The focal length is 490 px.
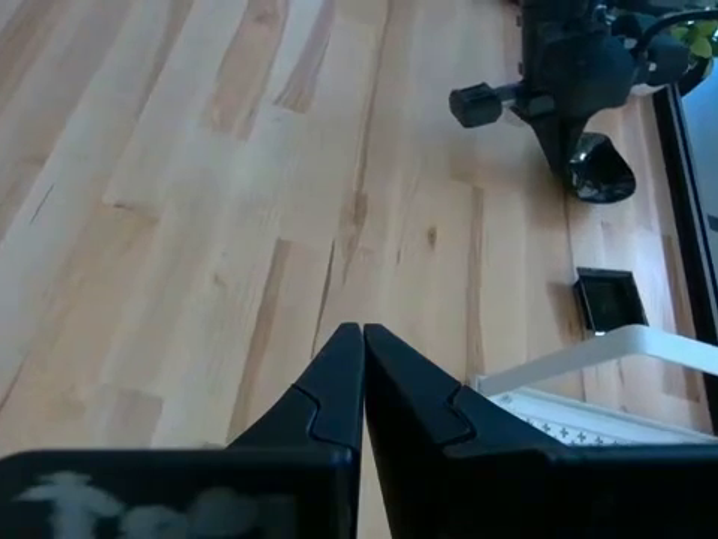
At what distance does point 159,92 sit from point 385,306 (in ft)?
0.841

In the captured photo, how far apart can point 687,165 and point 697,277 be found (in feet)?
0.469

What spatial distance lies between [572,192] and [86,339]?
0.446 m

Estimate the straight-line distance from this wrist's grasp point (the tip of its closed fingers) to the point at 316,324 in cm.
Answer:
25.1

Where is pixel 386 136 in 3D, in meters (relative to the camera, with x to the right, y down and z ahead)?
(0.025, -0.123, 0.454)

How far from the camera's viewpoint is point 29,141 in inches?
13.37

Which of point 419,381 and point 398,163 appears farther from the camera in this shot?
point 398,163

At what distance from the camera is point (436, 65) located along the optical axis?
51.9cm

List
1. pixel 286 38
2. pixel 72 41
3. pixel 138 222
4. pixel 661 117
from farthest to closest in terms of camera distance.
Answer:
pixel 661 117 > pixel 286 38 > pixel 72 41 > pixel 138 222

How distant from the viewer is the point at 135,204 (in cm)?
34.7

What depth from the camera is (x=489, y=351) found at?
15.61 inches

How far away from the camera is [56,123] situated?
13.86 inches

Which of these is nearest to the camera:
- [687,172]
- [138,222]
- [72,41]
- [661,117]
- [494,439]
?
[494,439]

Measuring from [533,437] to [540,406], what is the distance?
1.167ft

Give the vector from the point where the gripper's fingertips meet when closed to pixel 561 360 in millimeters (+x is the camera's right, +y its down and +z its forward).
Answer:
(113, 34, 179)

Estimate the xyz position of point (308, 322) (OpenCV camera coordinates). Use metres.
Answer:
(-0.037, 0.039, 0.355)

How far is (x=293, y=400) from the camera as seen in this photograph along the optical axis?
7.0 cm

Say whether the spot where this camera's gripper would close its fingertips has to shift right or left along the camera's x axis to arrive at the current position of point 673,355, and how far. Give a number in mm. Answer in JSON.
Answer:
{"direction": "right", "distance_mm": 149}

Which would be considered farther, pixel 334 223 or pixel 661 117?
pixel 661 117

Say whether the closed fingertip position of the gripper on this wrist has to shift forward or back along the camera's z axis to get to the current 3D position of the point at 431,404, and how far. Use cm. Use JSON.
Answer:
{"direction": "back", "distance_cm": 4.0}

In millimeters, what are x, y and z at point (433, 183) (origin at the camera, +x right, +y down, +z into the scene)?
(67, -78, 450)

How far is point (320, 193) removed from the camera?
0.405 m

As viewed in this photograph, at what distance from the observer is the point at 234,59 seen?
0.434 meters

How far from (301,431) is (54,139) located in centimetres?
37.8

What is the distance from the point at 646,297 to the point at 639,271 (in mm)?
26

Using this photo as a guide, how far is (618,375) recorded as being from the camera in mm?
429

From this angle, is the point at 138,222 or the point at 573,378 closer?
the point at 138,222
